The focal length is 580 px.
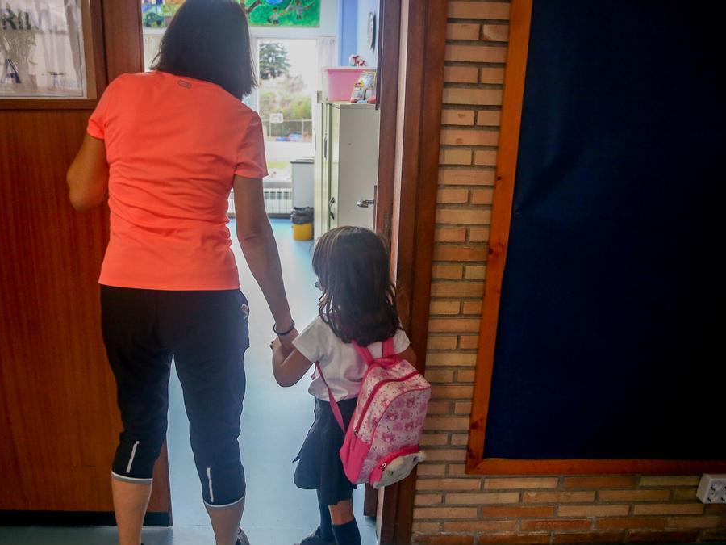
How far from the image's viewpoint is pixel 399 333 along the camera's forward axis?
168 centimetres

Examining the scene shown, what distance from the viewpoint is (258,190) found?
4.82 feet

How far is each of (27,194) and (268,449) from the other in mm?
1438

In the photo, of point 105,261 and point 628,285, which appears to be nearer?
point 105,261

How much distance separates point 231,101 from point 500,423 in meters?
1.27

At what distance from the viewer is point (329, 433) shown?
1.70m

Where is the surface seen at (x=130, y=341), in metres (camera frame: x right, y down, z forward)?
(-0.59, 0.17, 1.45)

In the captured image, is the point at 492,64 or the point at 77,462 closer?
the point at 492,64

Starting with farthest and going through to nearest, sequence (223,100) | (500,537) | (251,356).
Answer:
(251,356) → (500,537) → (223,100)

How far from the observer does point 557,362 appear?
184 centimetres

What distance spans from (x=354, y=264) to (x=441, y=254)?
1.01 feet

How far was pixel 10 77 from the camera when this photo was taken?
5.31 ft

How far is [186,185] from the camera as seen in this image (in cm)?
137

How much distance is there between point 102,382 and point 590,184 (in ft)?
5.36

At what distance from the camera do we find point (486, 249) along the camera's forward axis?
1.75 meters

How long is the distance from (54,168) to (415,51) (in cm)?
110

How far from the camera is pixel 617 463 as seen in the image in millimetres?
1973

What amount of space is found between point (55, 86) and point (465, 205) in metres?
1.24

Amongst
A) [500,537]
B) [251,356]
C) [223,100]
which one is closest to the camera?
[223,100]

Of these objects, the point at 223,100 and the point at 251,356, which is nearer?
the point at 223,100

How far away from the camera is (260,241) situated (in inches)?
59.9

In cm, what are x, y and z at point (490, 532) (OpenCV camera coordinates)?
(43, 89, 204)

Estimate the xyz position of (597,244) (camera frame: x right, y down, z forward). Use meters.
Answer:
(0.68, -0.08, 1.75)
